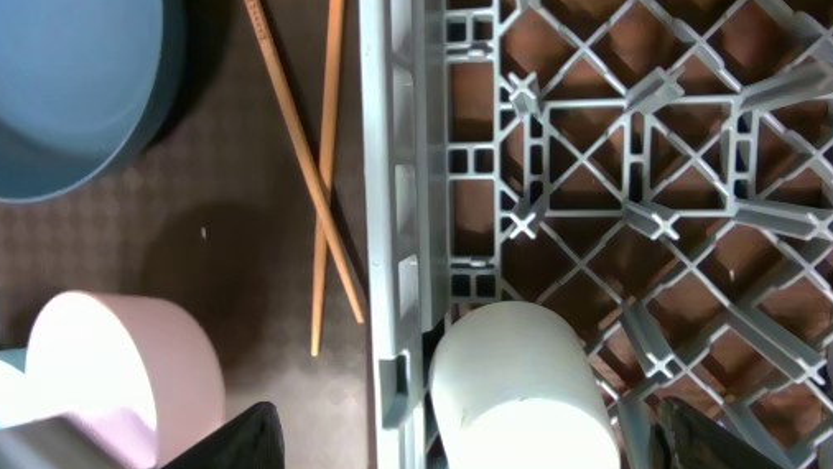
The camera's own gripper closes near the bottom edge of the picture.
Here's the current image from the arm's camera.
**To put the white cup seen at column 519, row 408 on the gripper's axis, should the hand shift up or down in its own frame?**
down

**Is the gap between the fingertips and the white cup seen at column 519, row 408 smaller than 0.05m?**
nope

